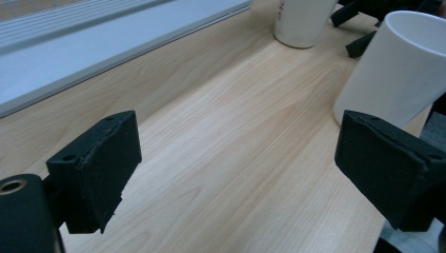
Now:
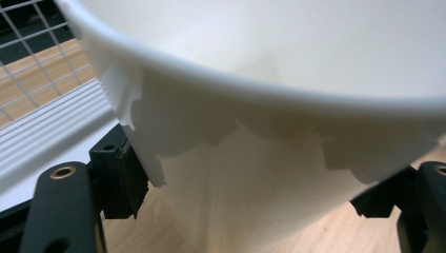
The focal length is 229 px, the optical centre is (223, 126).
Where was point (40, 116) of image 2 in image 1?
[57, 12]
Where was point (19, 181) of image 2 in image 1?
[42, 43]
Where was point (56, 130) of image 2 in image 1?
[69, 20]
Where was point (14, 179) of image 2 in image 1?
[38, 42]
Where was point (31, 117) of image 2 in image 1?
[49, 12]
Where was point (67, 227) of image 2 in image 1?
on the gripper
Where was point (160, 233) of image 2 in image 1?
[143, 81]
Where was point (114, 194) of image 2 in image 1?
on the gripper
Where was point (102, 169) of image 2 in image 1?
on the gripper
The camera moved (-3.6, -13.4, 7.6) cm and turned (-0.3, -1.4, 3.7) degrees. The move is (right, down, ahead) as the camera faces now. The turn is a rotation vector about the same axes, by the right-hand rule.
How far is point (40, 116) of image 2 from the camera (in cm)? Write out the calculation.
In image 1: (57, 12)
Lens distortion: small
Without the rotation = (57, 12) rotated by (0.3, 1.4, -3.7) degrees = (58, 23)
Shift in y = 23 - 116 = -93 px
Pixels from centre = 23 - 126 = -103 px
Depth = (focal length * move down - pixels from centre * move ahead) / shift = (229 * (-13.4) - (-103) * 7.6) / (-93) = (-3068.6 - (-782.8)) / (-93) = -2285.8 / (-93) = 24.6 cm
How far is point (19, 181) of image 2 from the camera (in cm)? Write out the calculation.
In image 1: (42, 43)
Lens distortion: small
Without the rotation = (42, 43) rotated by (0.3, 1.4, -3.7) degrees = (46, 55)
Shift in y = 55 - 181 = -126 px
Pixels from centre = 55 - 126 = -71 px
Depth = (focal length * move down - pixels from centre * move ahead) / shift = (229 * (-13.4) - (-71) * 7.6) / (-126) = (-3068.6 - (-539.6)) / (-126) = -2529 / (-126) = 20.1 cm
